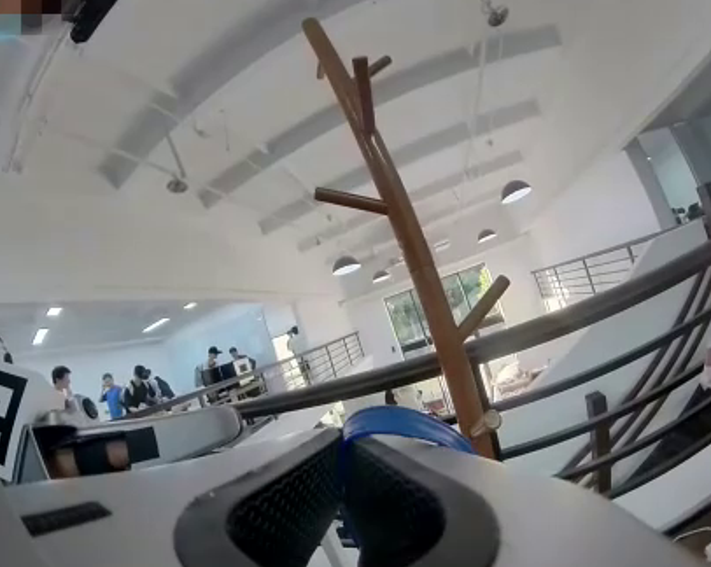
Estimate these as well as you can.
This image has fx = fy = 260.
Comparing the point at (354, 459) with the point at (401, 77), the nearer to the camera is the point at (354, 459).
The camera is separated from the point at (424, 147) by 4.1 m.
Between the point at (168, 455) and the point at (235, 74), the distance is 2.9 m.
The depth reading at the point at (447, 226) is 6.2 m.
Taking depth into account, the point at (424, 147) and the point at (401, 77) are 1.4 m apart.
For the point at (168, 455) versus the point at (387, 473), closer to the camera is the point at (387, 473).
